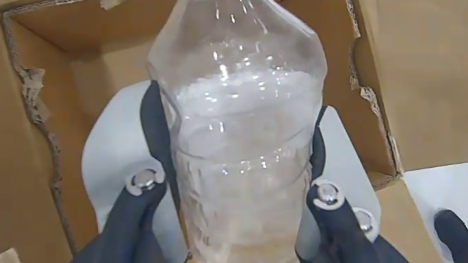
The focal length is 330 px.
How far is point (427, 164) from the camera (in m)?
0.31
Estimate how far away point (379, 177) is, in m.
0.32
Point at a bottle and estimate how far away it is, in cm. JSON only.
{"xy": [239, 70], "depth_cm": 10.6}
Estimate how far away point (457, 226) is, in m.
1.16
